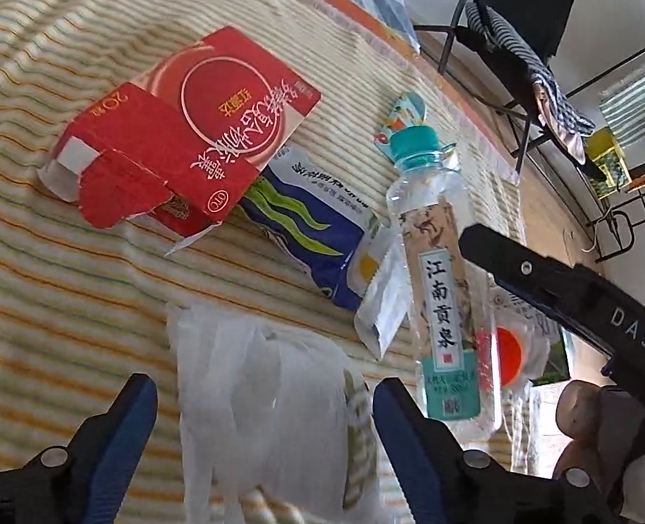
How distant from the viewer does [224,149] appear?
0.15m

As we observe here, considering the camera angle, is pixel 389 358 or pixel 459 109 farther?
pixel 459 109

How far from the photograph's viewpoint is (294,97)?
20.1 cm

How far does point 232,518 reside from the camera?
136 mm

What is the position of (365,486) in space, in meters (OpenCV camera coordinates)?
(0.018, 0.080, 0.121)

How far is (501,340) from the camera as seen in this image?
0.854ft

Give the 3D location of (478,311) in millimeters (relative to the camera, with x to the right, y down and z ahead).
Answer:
(85, 25, 194)

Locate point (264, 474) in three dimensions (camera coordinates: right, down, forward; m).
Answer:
(-0.017, 0.071, 0.112)

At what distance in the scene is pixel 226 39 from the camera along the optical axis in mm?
190

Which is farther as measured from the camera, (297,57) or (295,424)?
(297,57)

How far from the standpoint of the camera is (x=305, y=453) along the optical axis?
0.378ft

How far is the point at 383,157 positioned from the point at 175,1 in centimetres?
19.2

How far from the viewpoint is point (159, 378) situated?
0.14m

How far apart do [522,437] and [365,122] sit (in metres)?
0.33

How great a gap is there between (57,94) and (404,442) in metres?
0.20

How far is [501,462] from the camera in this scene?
0.28m

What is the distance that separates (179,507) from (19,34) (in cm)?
25.5

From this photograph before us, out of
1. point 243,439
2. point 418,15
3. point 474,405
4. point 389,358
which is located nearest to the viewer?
point 243,439

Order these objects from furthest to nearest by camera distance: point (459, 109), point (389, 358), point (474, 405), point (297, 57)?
point (459, 109)
point (297, 57)
point (389, 358)
point (474, 405)

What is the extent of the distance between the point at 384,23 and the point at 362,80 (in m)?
0.28

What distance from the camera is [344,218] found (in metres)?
0.19

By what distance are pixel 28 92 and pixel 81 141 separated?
0.07 m

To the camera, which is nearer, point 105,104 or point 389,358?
point 105,104
